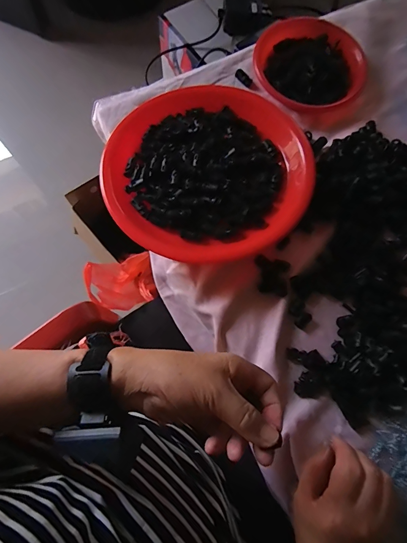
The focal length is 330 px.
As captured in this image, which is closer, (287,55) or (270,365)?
(270,365)

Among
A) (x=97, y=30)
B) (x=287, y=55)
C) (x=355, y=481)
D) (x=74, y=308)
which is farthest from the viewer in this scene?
(x=97, y=30)

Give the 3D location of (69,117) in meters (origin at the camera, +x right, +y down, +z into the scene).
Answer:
(-0.847, -0.978, 2.086)

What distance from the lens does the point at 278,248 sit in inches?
16.35

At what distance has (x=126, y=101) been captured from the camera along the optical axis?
1.524ft

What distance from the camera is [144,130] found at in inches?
17.36

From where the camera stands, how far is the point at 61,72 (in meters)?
1.742

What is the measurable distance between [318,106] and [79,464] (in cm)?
52.2

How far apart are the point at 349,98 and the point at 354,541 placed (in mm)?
521

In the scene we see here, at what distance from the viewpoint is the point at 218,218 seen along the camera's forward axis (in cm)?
40.1

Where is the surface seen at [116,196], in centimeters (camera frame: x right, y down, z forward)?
(-10.6, -9.1, 40.2)

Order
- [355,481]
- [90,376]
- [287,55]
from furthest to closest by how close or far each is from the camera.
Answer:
[287,55] → [355,481] → [90,376]

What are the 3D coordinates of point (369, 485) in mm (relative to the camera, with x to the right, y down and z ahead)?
(151, 195, 300)

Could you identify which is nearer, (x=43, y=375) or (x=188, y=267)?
(x=43, y=375)

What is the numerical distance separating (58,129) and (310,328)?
7.942 feet

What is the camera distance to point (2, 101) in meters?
1.862

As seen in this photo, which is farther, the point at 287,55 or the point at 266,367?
the point at 287,55

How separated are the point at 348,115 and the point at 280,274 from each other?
261 mm

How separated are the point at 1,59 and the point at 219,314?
1901 mm

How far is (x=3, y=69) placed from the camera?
1.647m

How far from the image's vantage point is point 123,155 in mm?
426

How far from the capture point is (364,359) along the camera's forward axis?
0.371 metres

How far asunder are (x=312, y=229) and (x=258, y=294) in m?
0.113
